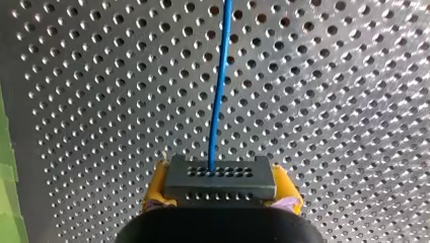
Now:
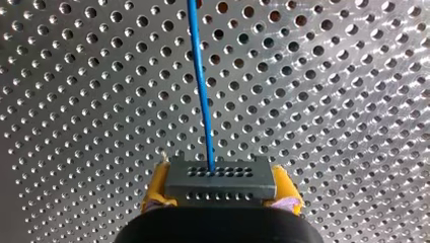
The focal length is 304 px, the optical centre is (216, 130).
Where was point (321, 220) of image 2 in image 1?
[321, 218]
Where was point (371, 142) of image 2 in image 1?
[365, 151]
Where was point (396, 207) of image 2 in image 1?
[388, 207]
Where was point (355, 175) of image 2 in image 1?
[351, 179]
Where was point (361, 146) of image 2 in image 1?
[356, 154]
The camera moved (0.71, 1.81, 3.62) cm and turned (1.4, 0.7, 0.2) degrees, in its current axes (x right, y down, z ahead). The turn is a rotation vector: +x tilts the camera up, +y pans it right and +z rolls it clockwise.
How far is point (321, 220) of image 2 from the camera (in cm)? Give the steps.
Match in image 1: (321, 218)
Lens distortion: small
With the camera's turn undone = (321, 218) rotated by (-1.4, -0.7, -0.2) degrees = (318, 225)
Parallax in y = 225 − 220 = 5 px, too small to triangulate
Depth ≈ 34.2 cm
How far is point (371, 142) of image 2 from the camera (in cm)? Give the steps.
Match in image 1: (365, 151)
Lens distortion: small
With the camera's turn undone = (365, 151) rotated by (-1.4, -0.7, -0.2) degrees = (361, 158)
Parallax in y = 158 − 142 = 16 px
Pixels from centre = 158 − 130 = 28 px
Depth = (focal length × move down − pixels from centre × move ahead) / parallax = (304 × 1.81 − 28 × 3.62) / 16 = (550.24 − 101.36) / 16 = 448.88 / 16 = 28.1 cm
